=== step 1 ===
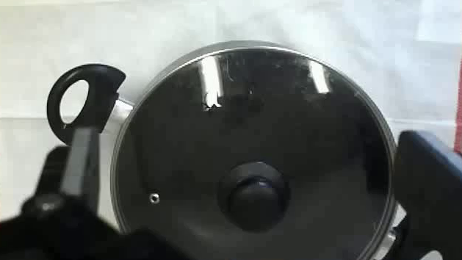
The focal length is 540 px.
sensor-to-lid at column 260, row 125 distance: 18.8 in.
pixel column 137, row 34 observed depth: 22.1 in.
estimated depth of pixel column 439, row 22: 22.2 in.
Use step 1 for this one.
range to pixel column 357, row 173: 19.2 in.
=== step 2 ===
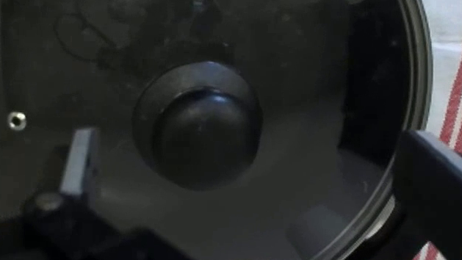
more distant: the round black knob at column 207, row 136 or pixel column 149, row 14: Pixel column 149, row 14.
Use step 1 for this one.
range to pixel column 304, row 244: 20.0 in.
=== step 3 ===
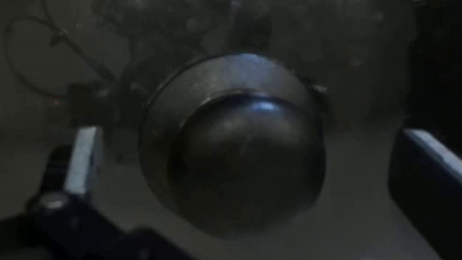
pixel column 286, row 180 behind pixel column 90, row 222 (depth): 1.7 in.
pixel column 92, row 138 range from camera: 5.6 in.
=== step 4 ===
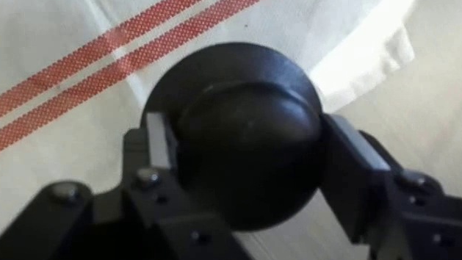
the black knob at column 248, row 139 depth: 6.0 in.
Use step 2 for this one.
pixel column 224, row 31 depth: 10.2 in.
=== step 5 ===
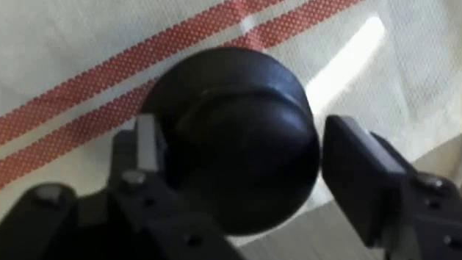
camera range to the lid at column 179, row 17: 7.6 in.
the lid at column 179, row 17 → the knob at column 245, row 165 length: 2.6 in.
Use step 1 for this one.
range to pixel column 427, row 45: 22.5 in.
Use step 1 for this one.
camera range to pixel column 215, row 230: 20.2 in.
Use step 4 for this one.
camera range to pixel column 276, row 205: 6.3 in.
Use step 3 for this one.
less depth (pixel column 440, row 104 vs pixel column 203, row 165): Pixel column 203, row 165.
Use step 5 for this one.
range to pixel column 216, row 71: 6.5 in.
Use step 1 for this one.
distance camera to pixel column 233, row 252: 20.4 in.
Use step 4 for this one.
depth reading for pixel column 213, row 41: 10.6 in.
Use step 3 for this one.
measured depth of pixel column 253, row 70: 6.2 in.
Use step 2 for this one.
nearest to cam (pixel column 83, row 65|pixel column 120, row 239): Pixel column 120, row 239.
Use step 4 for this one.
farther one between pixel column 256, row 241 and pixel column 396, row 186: Pixel column 256, row 241.
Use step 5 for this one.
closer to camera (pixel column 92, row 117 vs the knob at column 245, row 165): The knob at column 245, row 165.
